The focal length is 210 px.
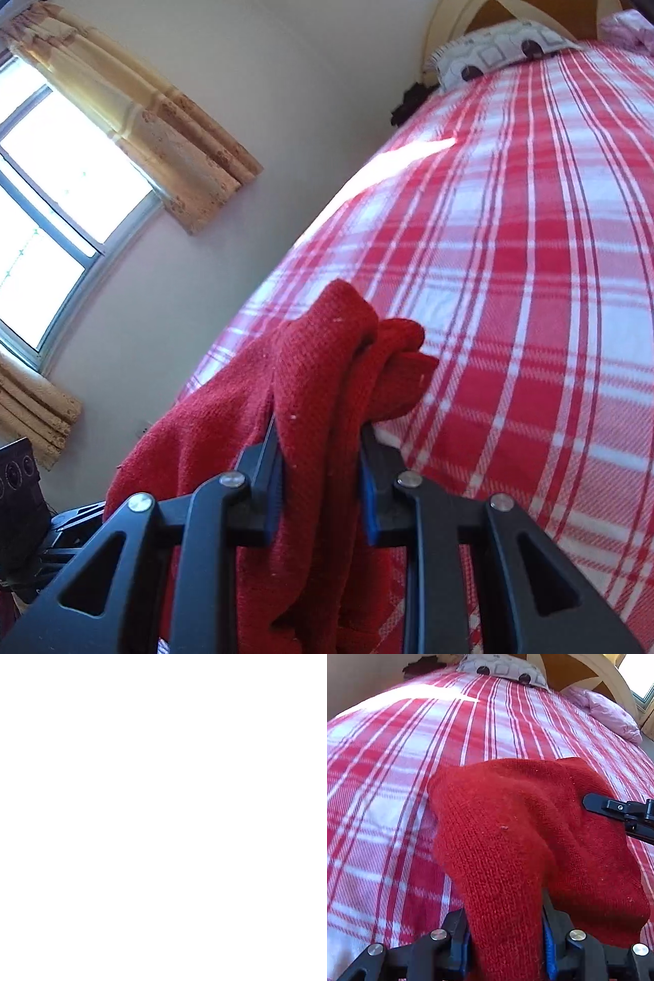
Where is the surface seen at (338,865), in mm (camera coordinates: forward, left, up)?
(155, 139, -39)

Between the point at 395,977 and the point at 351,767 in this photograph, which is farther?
the point at 351,767

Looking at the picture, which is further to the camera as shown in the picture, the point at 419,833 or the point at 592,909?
the point at 419,833

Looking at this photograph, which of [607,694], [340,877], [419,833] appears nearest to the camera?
[340,877]

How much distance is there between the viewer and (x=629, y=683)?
4.525 ft

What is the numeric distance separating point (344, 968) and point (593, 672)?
1.994m

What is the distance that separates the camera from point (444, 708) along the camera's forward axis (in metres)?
0.462

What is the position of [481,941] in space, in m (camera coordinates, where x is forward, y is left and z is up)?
(0.074, 0.004, -0.048)

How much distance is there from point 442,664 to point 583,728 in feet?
3.900

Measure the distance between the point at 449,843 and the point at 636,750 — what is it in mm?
1495

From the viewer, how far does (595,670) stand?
4.194ft

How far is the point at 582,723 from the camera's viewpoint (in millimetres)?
910

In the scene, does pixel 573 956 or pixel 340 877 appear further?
pixel 340 877

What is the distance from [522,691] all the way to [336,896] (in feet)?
3.734

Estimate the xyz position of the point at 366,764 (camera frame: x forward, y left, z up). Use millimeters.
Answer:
(257, 173, 77)

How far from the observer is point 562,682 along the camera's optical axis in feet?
4.655

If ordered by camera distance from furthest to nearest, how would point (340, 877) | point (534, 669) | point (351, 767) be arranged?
point (534, 669) > point (351, 767) > point (340, 877)

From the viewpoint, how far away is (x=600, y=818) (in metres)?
0.181

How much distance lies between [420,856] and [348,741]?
0.258 m

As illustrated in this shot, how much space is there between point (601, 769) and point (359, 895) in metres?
0.587

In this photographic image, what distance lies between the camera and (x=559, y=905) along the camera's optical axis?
120 millimetres

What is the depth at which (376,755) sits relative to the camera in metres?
0.275

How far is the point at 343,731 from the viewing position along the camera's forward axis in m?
0.300
